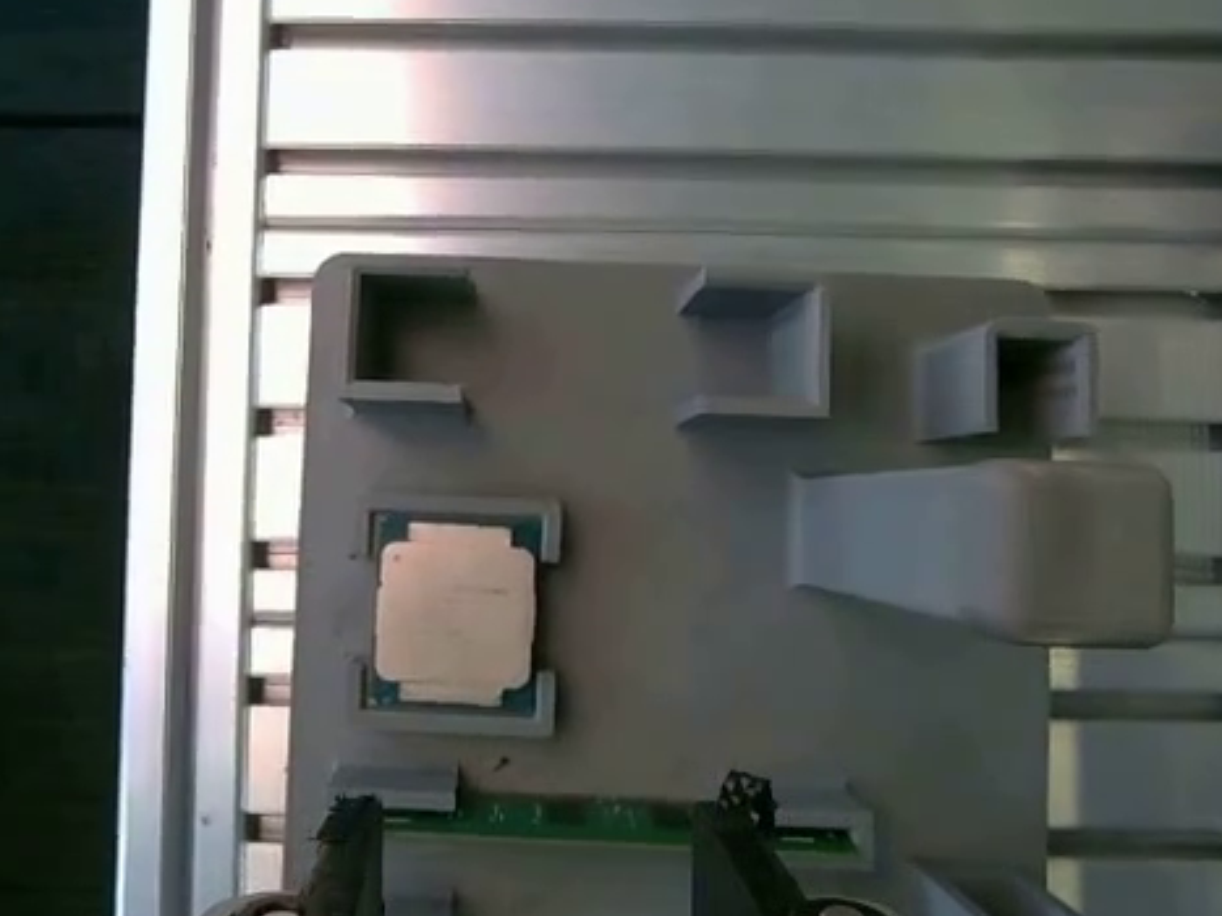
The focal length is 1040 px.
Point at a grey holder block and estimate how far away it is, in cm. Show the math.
Location: (1040, 553)
Edge pixels: (981, 461), (981, 632)
Span in the image = 632 - 461 = 171 px
Real span ~ 2.8 cm
Distance = focal length * real span / span in the image = 1040 * 2.8 / 171 = 17.0 cm
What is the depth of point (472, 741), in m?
0.299
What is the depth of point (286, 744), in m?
0.306
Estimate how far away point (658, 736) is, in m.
0.298
